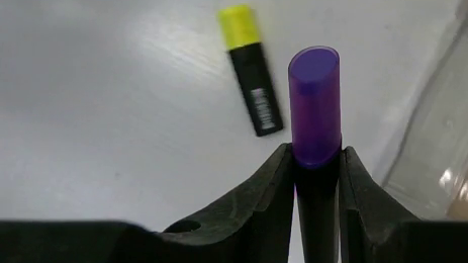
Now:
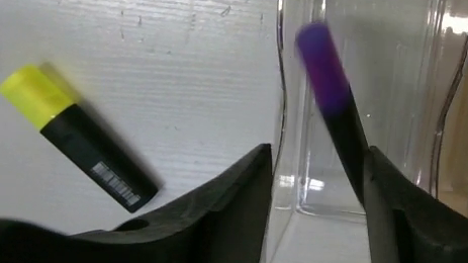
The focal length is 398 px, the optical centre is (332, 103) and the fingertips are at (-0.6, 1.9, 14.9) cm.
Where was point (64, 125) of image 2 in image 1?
[249, 53]
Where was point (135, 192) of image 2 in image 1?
[273, 120]
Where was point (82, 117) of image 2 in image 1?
[260, 53]
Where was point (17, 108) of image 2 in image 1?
[222, 29]
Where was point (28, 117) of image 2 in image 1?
[225, 38]
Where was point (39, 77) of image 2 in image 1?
[246, 14]
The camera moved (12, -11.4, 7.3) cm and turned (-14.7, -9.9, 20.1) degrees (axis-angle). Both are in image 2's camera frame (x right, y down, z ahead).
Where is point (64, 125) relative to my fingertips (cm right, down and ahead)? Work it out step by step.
Match in image 1: (249, 53)
Lens distortion: small
Without the rotation = (249, 53) rotated by (14.7, 9.9, -20.1) degrees = (284, -30)
Disparity in x = 284 - 64 = 220 px
Pixels from centre = 284 - 332 = -48 px
Depth = (focal length × move right - pixels from centre × move ahead) / disparity = (398 × 12 - (-48) × 7.3) / 220 = (4776 - (-350.4)) / 220 = 5126.4 / 220 = 23.3 cm
Right of the camera ≈ -15.9 cm
Down from the camera ≈ 1.3 cm
Offset = (right, down, depth) - fingertips = (-15.9, 1.3, 23.3) - (-0.6, 1.9, 14.9) = (-15.3, -0.6, 8.4) cm
Between the fingers? no
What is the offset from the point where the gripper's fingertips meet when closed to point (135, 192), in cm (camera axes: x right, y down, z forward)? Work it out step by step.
Match in image 1: (273, 120)
Lens distortion: small
Without the rotation = (273, 120) rotated by (14.7, 9.9, -20.1) degrees = (332, 26)
Disparity in x = 332 - 135 = 197 px
Pixels from centre = 332 - 332 = 0 px
Depth = (focal length × move right - pixels from centre × move ahead) / disparity = (398 × 12 - 0 × 7.3) / 197 = (4776 - 0) / 197 = 4776 / 197 = 24.2 cm
Right of the camera = (x - centre x) × depth / focal length = (135 - 332) × 24.2 / 398 = -12.0 cm
Down from the camera = (y - centre y) × depth / focal length = (192 - 103) × 24.2 / 398 = 5.4 cm
Offset = (right, down, depth) - fingertips = (-12.0, 5.4, 24.2) - (-0.6, 1.9, 14.9) = (-11.4, 3.5, 9.3) cm
Between the fingers? no
